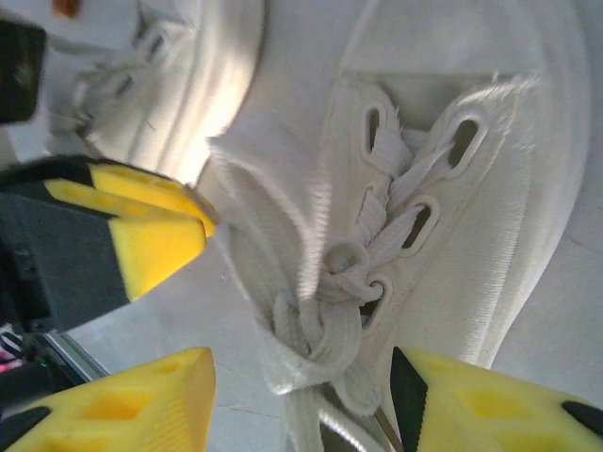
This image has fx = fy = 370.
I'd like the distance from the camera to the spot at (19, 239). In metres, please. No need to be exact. approximately 0.14 metres
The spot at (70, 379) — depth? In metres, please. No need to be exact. approximately 0.45 metres
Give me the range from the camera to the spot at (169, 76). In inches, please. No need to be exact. approximately 9 inches
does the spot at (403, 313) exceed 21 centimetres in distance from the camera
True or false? false
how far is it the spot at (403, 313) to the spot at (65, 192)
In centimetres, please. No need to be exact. approximately 14 centimetres
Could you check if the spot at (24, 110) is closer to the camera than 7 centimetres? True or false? false
